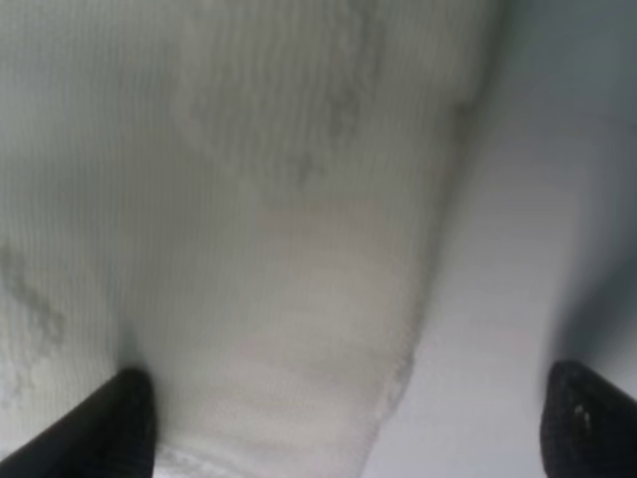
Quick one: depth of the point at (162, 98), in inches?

Around 4 in.

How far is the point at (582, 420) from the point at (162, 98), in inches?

Around 3 in.

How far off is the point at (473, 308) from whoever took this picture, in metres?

Around 0.11 m.

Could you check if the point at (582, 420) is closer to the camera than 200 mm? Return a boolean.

True

